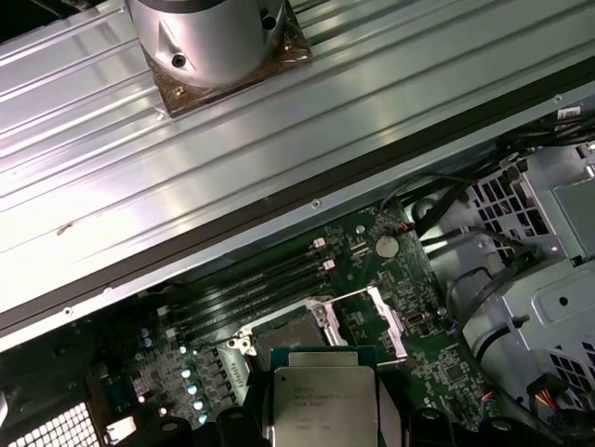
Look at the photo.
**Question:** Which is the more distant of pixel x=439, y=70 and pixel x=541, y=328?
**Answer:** pixel x=439, y=70

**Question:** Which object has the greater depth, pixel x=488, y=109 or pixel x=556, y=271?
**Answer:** pixel x=556, y=271

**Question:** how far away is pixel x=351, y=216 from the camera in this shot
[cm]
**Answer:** 33.6

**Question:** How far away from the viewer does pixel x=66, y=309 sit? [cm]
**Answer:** 18.5

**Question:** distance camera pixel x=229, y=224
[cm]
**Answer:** 18.7

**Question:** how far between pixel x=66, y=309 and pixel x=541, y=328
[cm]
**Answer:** 28.5

